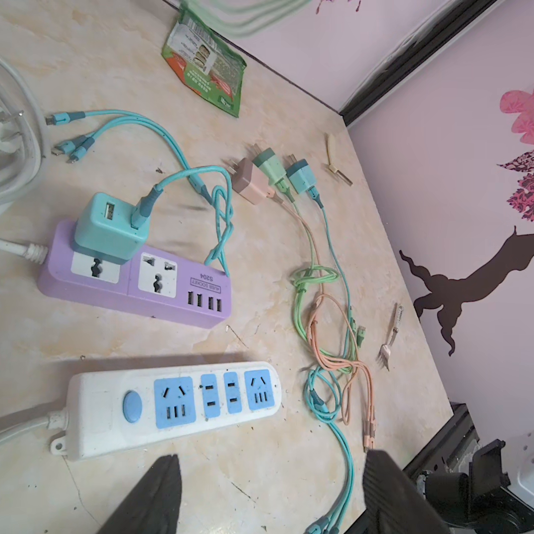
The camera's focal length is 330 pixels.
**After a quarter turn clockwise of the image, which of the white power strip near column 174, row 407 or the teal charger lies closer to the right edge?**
the teal charger

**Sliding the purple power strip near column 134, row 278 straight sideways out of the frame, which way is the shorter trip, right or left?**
left

